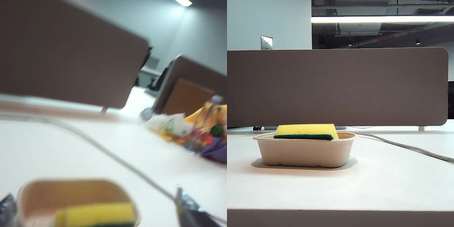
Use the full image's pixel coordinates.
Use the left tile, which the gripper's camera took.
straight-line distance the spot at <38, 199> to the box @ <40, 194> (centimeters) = 0.9
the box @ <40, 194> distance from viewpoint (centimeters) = 32.8
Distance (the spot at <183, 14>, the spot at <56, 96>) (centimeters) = 565.5
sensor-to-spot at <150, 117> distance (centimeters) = 102.6
